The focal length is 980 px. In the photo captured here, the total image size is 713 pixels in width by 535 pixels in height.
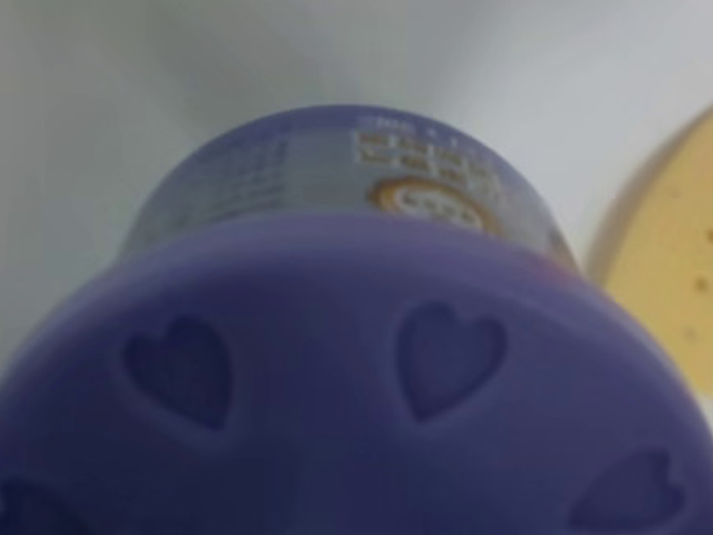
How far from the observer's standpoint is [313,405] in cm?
8.1

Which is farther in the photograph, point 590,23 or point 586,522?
point 590,23

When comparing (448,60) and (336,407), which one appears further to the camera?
(448,60)

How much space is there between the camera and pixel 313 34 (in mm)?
200

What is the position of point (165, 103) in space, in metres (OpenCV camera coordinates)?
(-0.039, -0.034, 0.200)

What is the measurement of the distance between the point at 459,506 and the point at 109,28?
0.14 metres

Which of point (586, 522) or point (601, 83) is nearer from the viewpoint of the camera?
point (586, 522)

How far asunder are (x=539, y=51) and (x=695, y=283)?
0.06 meters

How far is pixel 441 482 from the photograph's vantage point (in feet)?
0.28

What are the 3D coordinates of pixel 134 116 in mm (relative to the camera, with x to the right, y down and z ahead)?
(-46, -31, 200)

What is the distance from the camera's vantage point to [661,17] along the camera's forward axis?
20.4 centimetres

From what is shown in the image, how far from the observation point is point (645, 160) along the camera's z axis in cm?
20.8

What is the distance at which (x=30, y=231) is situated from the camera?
203mm

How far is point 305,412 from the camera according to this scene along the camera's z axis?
81 mm

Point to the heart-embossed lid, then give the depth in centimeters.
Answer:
(344, 457), 8.3 centimeters

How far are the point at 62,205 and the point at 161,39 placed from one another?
0.04 meters

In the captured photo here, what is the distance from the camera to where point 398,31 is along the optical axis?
0.659ft

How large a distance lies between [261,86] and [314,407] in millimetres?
131
